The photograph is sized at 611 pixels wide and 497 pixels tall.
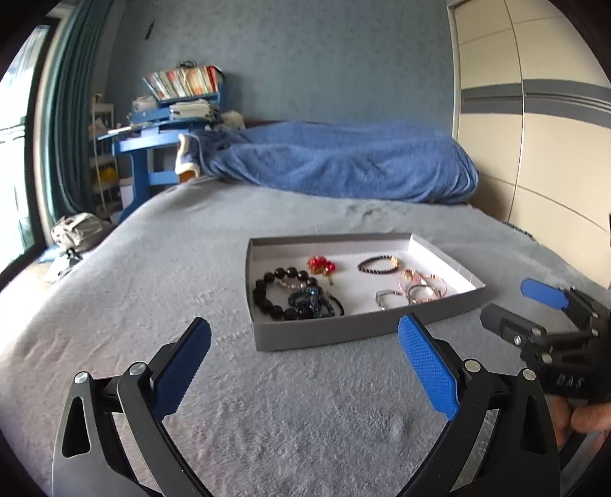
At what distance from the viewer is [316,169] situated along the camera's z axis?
36.56 inches

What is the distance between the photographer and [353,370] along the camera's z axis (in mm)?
184

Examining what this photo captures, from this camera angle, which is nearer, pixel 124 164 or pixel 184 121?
pixel 184 121

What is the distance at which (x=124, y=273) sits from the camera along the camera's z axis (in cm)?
27.5

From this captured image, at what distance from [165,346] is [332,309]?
19.6 centimetres

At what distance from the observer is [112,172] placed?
143.1cm

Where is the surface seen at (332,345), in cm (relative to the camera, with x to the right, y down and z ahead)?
(2.6, 8.8, 21.2)

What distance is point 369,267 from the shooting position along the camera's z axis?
35.7 centimetres

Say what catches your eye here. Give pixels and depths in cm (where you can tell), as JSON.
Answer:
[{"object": "black bead bracelet", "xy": [267, 296]}, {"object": "blue blanket", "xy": [343, 164], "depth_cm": 92.8}, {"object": "wardrobe", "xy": [535, 133]}, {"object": "dark purple bracelet", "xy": [377, 264]}, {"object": "shallow grey tray", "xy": [354, 332], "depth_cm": 20.8}, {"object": "silver bangle", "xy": [386, 297]}]

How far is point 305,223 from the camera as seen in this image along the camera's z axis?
1.740ft

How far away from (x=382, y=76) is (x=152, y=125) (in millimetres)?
1707

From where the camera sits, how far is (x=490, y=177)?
127.5cm

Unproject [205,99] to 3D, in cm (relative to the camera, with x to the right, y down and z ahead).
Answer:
(-69.9, -106.5, 127.7)

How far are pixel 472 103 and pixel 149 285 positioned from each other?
230.0cm

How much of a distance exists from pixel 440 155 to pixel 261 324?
3.515 feet

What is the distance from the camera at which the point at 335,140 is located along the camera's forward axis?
1066 millimetres

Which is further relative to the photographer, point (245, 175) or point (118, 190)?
point (118, 190)

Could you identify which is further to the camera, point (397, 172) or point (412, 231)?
point (397, 172)
